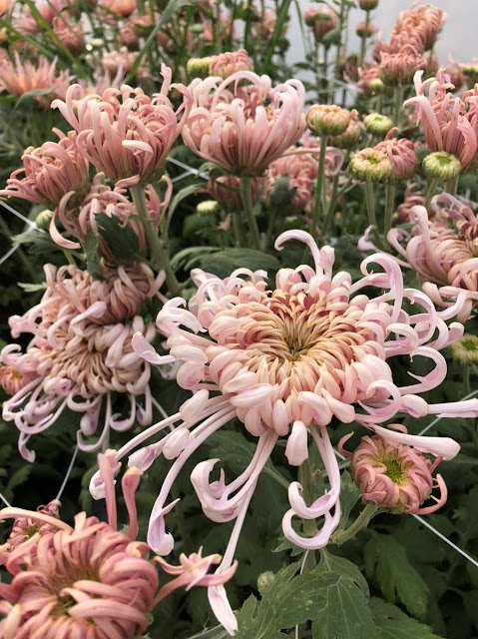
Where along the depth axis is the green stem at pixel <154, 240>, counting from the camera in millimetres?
approximately 591 millimetres

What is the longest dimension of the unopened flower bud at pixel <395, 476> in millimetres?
approximately 50 millimetres

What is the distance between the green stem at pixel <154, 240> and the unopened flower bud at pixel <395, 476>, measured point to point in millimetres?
approximately 244 millimetres

